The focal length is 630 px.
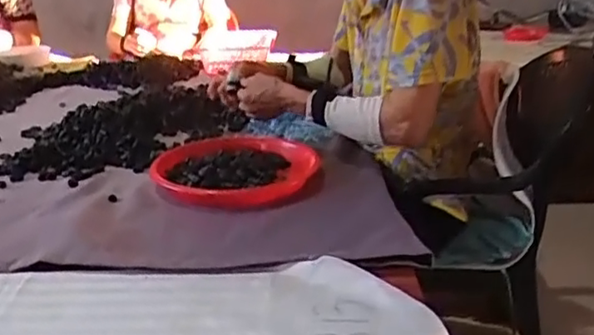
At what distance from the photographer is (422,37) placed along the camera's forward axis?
691 millimetres

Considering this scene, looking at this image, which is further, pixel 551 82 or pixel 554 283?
pixel 554 283

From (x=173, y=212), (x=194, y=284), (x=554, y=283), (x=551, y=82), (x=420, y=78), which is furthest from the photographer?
(x=554, y=283)

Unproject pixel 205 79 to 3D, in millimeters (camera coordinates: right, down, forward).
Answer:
(-175, -167, 1203)

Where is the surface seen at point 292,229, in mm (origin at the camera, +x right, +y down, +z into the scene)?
(-5, 72, 737)

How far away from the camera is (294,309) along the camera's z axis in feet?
1.983

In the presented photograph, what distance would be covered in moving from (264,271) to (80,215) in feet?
0.883

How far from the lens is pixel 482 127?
920 millimetres

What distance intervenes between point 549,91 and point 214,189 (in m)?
0.560

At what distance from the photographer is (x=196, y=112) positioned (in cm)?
102.2

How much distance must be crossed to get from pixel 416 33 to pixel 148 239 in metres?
0.383

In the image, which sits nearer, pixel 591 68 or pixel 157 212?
pixel 157 212

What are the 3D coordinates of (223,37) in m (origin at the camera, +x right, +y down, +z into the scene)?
(-0.151, -0.267, 1.298)

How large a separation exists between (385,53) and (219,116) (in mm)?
330

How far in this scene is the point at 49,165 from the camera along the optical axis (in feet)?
3.059

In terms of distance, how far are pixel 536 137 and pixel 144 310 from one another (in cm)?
76.7

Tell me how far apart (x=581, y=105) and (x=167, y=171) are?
2.295ft

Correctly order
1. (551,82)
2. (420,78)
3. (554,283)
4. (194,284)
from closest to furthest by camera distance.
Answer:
(194,284) < (420,78) < (551,82) < (554,283)

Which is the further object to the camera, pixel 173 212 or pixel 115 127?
pixel 115 127

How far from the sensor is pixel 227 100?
3.066 feet

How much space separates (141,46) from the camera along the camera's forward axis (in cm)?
135.3

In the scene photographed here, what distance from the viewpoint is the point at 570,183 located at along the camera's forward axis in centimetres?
120.6

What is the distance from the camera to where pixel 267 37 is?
1166 millimetres
